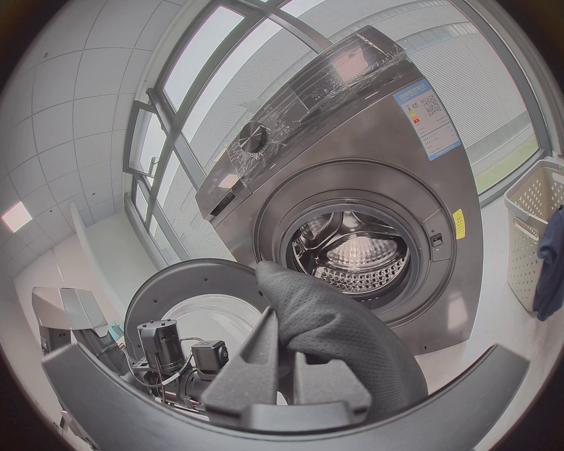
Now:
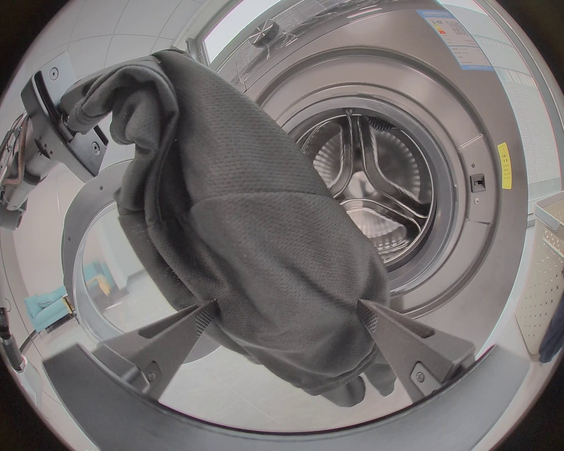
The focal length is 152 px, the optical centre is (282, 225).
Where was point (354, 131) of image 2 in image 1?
hidden
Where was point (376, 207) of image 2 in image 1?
[367, 235]
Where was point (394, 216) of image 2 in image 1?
[383, 238]
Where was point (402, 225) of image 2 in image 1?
[391, 241]
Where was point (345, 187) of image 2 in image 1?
[340, 224]
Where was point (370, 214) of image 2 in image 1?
[362, 240]
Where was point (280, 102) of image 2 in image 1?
[282, 204]
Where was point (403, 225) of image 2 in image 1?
[391, 240]
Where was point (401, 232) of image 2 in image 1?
[390, 246]
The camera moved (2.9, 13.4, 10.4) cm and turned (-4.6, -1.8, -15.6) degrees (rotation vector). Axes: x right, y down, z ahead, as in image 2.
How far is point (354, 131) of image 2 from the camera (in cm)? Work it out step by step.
Same point in image 1: hidden, so can't triangulate
Estimated depth ≈ 40.0 cm
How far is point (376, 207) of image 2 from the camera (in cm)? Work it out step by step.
Same point in image 1: (367, 235)
Lens distortion: too large to triangulate
Estimated depth ≈ 43.2 cm
